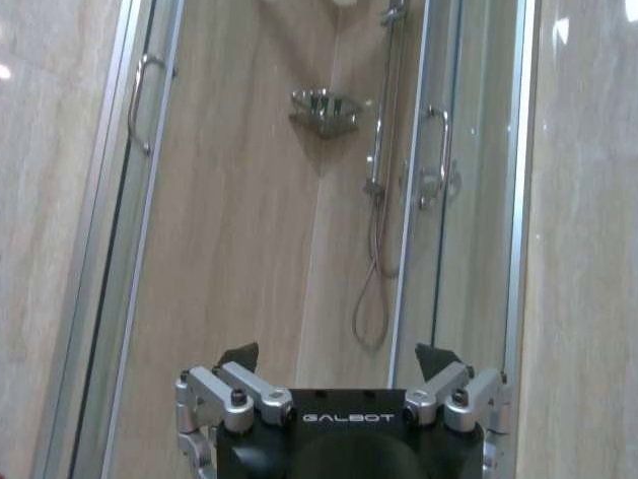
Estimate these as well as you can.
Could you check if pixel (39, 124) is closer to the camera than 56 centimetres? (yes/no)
no
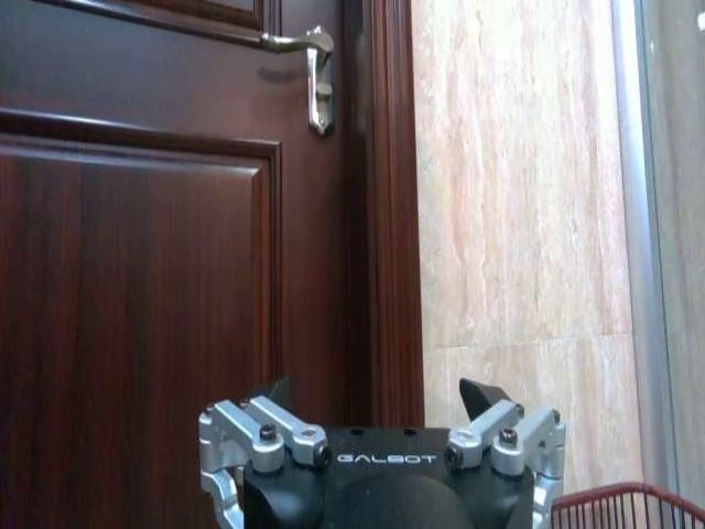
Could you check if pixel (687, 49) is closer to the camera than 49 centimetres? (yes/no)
no
